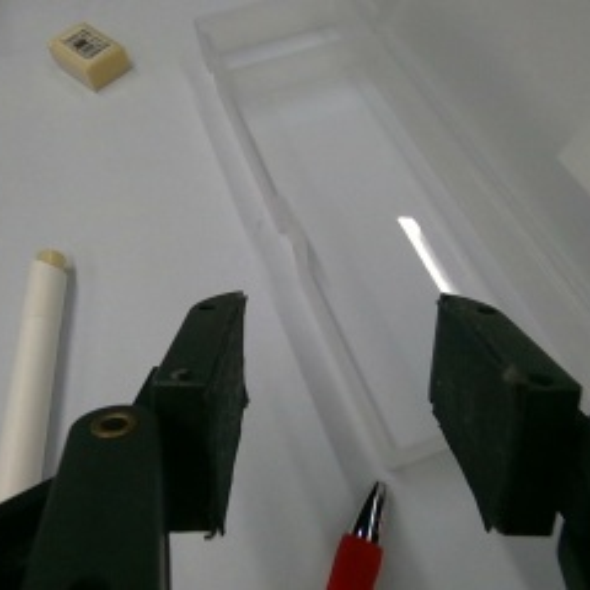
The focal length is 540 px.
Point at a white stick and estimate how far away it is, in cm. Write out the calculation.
Location: (20, 451)
Endpoints: (14, 375), (53, 381)
Apparent size = sqrt((53 - 14)^2 + (381 - 375)^2) = 39 px
Real size: about 1.2 cm
Depth = focal length * real size / apparent size = 540 * 1.2 / 39 = 16.6 cm
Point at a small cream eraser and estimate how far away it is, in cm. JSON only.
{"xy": [89, 55], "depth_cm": 24.2}
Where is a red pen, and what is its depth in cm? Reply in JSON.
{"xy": [357, 559], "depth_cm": 13.2}
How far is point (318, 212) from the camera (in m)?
0.20
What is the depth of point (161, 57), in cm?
26.0
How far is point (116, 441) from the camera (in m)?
0.07
